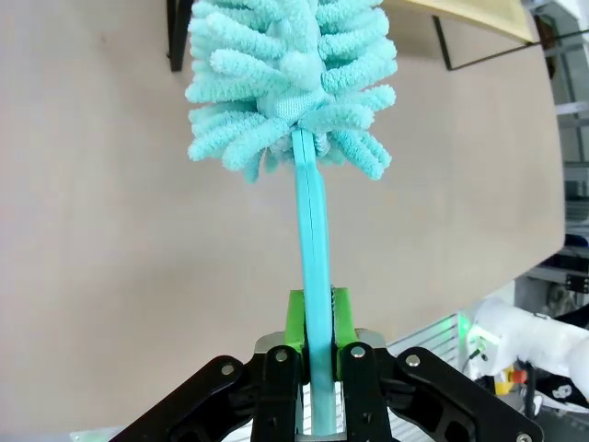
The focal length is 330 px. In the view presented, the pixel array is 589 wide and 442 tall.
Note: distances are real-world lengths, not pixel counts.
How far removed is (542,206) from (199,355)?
0.708m

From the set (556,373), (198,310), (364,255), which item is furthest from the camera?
(556,373)

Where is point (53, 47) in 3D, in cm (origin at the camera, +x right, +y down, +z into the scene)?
(-26.1, -19.3, 25.4)

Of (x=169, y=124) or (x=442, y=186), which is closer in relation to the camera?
(x=169, y=124)

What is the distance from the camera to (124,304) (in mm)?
312

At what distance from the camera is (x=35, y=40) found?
0.794ft

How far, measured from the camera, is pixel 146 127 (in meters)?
0.306

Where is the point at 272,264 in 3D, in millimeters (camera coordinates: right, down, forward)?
(-26, 43, 370)

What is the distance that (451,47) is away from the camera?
450 millimetres

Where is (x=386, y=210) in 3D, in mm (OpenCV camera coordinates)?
(116, -21, 421)

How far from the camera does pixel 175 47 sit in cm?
30.5

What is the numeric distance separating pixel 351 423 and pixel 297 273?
30.7cm

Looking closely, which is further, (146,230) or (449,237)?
(449,237)

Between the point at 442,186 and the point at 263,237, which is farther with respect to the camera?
the point at 442,186

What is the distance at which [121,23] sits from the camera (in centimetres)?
28.0

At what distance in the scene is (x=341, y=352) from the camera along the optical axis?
0.110 m

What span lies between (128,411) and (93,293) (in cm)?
15.0

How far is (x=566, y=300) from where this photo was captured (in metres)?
2.356

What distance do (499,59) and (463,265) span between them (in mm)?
404

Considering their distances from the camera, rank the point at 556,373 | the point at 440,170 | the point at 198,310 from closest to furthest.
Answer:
1. the point at 198,310
2. the point at 440,170
3. the point at 556,373

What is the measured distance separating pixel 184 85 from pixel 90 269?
8.43 inches

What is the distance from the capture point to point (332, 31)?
115 millimetres

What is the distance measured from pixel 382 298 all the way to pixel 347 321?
325mm
